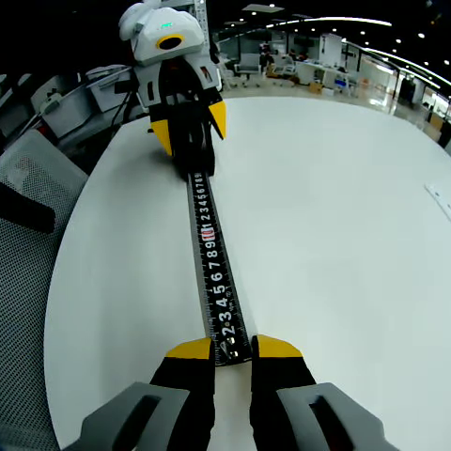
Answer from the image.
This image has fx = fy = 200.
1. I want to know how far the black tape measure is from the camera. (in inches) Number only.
5.0
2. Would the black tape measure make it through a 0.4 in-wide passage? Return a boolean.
False
